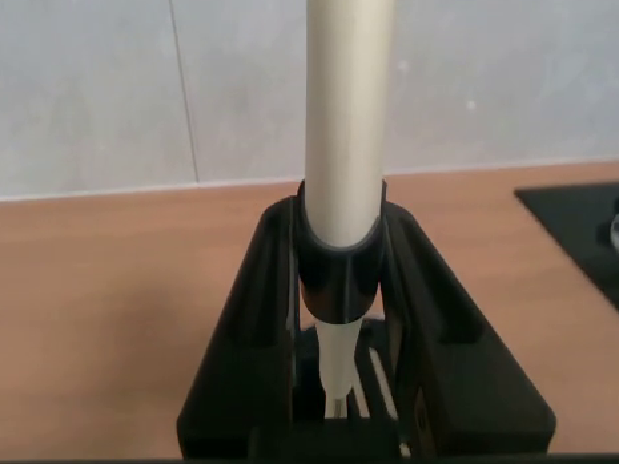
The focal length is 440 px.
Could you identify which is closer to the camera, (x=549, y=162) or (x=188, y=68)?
(x=188, y=68)

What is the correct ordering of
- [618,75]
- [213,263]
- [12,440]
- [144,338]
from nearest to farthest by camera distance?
[12,440]
[144,338]
[213,263]
[618,75]

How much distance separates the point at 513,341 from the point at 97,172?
63.1 cm

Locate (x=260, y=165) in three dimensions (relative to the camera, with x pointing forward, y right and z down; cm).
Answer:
(71.6, -8.2, -11.0)

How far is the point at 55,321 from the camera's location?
0.470 m

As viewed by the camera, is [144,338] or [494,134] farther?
[494,134]

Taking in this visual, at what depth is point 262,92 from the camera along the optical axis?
2.075 feet

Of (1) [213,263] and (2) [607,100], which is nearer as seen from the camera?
(1) [213,263]

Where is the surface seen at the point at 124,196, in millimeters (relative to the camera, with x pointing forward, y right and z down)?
(655, -283, -55)

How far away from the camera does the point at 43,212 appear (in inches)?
23.88

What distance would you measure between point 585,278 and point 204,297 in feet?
1.691

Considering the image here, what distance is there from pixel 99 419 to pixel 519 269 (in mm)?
545

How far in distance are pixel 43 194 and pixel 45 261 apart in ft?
0.600

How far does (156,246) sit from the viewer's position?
573 mm

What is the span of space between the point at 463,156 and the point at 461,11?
0.257m

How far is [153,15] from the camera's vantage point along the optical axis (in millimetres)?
536

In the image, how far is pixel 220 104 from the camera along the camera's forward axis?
2.070 feet

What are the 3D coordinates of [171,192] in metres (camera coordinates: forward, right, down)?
(0.667, -0.215, -0.062)

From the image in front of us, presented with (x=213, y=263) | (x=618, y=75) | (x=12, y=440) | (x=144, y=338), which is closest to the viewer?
(x=12, y=440)

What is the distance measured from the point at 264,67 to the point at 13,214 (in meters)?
0.409

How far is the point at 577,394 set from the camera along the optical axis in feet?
1.510

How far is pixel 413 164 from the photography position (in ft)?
2.535

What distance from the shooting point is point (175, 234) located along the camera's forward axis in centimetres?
59.4
